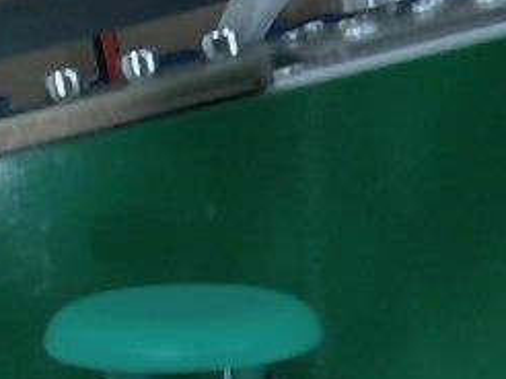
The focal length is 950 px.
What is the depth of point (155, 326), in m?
0.121
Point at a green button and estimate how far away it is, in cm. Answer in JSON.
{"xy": [155, 328], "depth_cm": 12.0}
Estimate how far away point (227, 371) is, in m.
0.125
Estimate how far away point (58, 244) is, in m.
0.167
